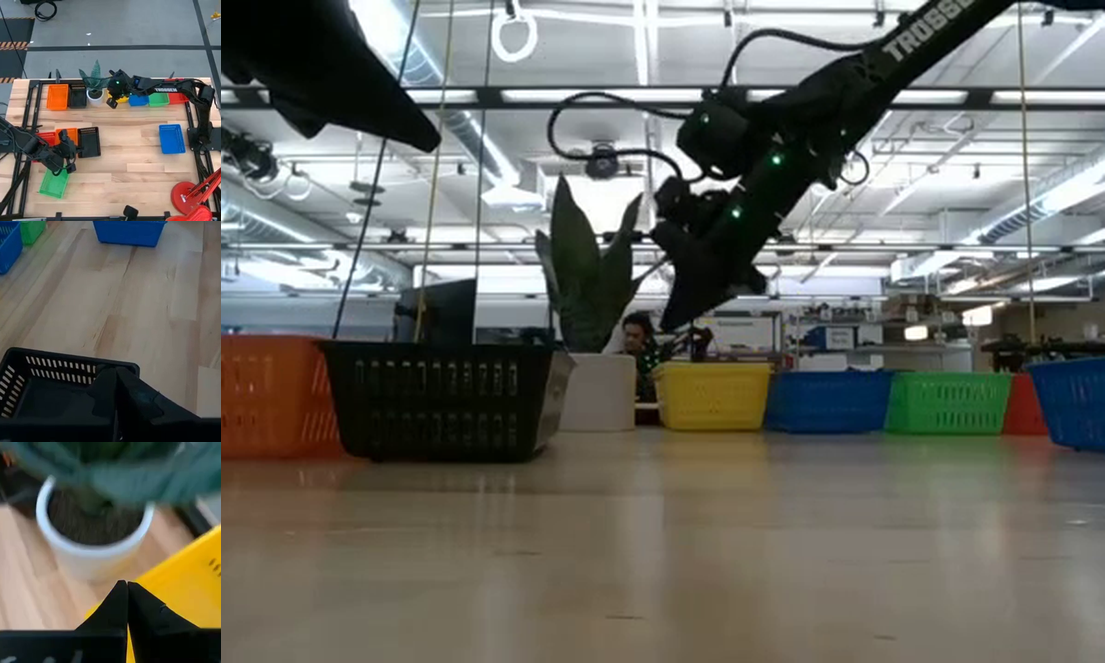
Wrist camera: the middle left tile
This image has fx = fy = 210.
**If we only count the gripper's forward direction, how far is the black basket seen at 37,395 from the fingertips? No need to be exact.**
14cm.

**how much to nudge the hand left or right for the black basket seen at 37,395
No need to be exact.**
9cm left.

